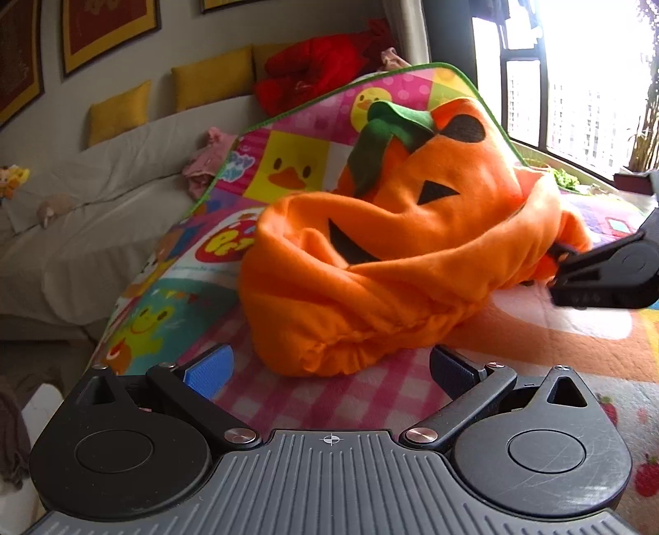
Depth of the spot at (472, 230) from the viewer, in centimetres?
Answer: 23.3 centimetres.
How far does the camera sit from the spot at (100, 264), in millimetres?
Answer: 729 millimetres.
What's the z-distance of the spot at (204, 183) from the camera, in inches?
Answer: 32.7 inches.
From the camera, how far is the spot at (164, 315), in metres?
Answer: 0.277 metres.
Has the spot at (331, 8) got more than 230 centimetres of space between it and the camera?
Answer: Nope.
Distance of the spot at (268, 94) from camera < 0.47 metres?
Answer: Nope.
